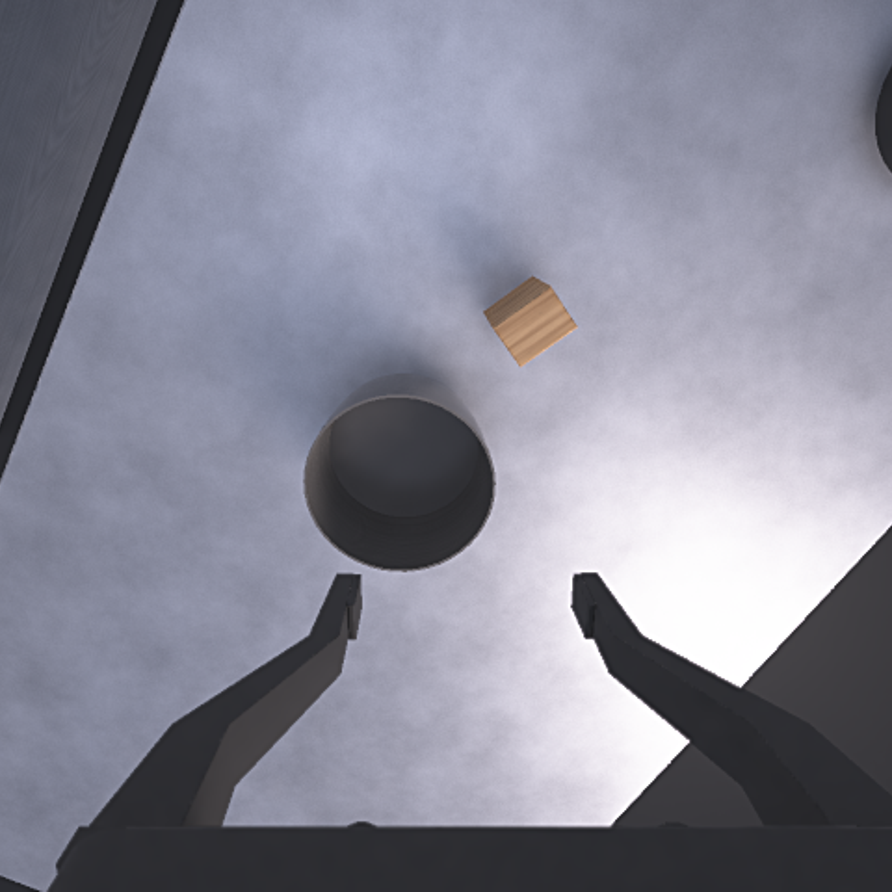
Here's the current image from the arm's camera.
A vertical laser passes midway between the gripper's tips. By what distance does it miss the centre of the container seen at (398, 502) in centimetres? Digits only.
5.7
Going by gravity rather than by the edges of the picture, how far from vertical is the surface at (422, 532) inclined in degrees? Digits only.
4
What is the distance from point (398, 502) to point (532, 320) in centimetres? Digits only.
15.4
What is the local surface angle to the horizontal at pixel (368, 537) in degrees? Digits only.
87
